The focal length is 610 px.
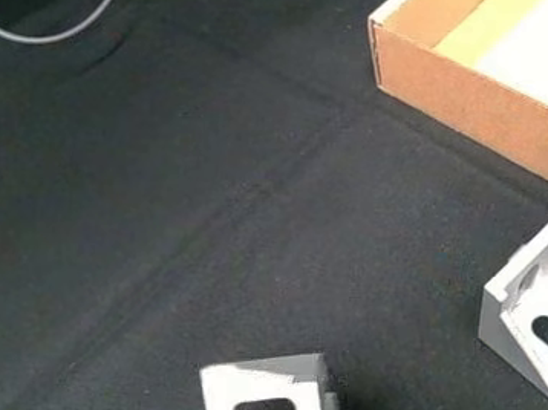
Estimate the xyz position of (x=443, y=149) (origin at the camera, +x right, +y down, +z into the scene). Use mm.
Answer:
(71, -23, 254)

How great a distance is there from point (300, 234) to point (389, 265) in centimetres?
3.9

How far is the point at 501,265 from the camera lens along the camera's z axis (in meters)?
0.220

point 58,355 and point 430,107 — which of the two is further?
point 430,107

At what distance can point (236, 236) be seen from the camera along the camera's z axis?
0.827ft

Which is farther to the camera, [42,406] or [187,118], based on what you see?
[187,118]

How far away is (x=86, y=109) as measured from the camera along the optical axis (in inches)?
12.47

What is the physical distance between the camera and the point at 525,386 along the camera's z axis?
0.194m

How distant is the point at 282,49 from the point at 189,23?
0.205ft

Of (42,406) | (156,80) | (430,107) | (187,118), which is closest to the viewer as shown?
(42,406)

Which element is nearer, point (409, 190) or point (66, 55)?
point (409, 190)

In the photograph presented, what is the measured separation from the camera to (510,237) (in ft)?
0.738

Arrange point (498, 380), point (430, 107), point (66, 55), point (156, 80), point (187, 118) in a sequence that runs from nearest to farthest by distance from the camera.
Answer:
point (498, 380) < point (430, 107) < point (187, 118) < point (156, 80) < point (66, 55)

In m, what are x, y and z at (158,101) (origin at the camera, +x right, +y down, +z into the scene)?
(-0.059, -0.052, 0.308)

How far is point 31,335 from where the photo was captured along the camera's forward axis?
247mm

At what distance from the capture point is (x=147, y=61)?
1.075 ft

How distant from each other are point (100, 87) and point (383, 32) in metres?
0.157

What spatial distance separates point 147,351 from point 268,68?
5.98 inches

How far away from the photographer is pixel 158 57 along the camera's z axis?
328 mm

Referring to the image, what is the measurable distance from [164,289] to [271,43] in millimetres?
143

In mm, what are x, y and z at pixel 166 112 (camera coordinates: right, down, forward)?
(-54, -46, 303)

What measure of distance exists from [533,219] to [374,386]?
88mm

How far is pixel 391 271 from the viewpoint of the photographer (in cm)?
22.8
